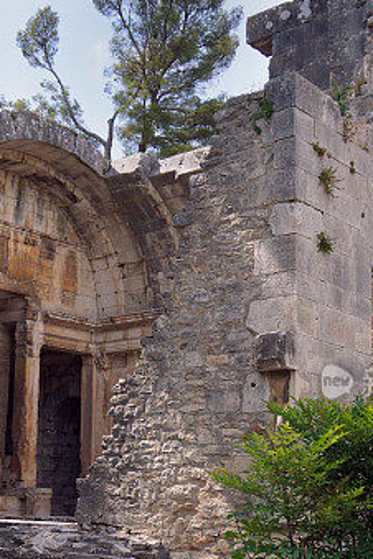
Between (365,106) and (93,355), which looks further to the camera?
(93,355)

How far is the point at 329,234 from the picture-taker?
928cm

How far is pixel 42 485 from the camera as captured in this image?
19.3 m

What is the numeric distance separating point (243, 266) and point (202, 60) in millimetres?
13925

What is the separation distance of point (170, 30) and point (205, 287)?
1442 centimetres

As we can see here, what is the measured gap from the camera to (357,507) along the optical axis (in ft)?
12.4

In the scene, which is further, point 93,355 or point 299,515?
point 93,355

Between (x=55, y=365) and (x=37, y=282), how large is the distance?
3.83 meters

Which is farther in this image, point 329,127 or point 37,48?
point 37,48

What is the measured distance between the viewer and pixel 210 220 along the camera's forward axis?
9.60 m

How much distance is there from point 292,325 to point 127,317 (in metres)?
8.89

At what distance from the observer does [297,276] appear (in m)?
8.69

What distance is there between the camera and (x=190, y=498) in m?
8.98

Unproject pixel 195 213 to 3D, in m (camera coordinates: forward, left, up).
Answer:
(9.77, -0.09, 0.71)

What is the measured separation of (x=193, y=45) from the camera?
22166 millimetres

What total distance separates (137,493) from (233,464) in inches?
53.9

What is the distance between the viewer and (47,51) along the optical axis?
23.3 metres

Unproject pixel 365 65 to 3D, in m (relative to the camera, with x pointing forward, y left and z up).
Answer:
(10.97, -2.14, 2.54)

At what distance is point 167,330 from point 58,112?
14287 mm

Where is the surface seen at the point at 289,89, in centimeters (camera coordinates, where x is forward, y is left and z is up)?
(915, -103, 189)

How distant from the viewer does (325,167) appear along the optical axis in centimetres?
947

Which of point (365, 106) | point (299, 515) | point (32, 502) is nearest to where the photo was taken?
point (299, 515)

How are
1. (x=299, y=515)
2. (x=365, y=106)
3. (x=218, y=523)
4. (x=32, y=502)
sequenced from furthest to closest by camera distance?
(x=32, y=502)
(x=365, y=106)
(x=218, y=523)
(x=299, y=515)
